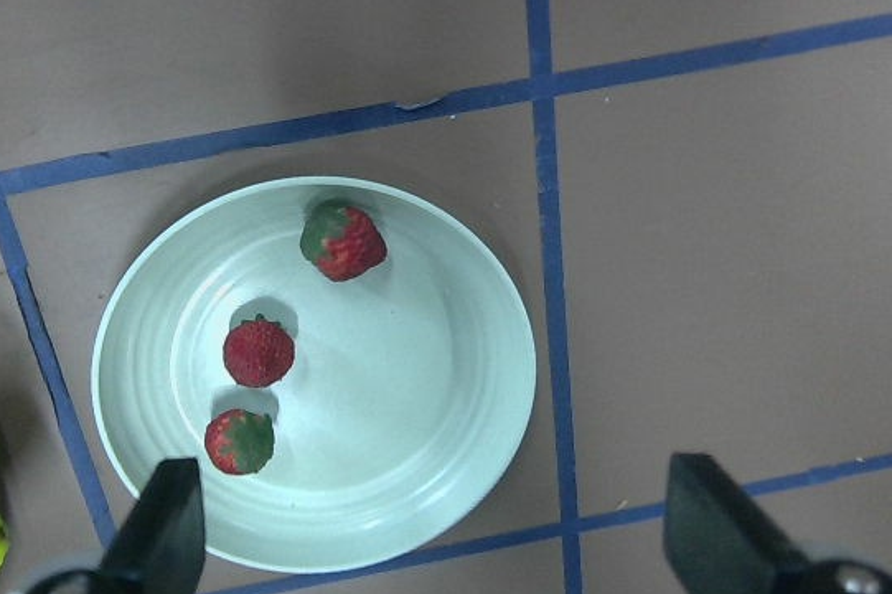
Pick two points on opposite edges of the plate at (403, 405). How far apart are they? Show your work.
Actual size ≈ 19.6 cm
Opposite edges: (147, 247), (482, 495)
Size in the image = √((482 - 147)² + (495 - 247)²) = 417 px
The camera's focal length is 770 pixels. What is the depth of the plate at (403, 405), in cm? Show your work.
Distance = focal length · actual size / size in the image = 770 · 19.6 / 417 = 36.2 cm
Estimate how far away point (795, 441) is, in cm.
41.7
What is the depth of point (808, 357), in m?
0.40
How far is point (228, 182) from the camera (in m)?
0.33
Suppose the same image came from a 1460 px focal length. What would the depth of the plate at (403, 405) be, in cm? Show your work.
Distance = focal length · actual size / size in the image = 1460 · 19.6 / 417 = 68.6 cm
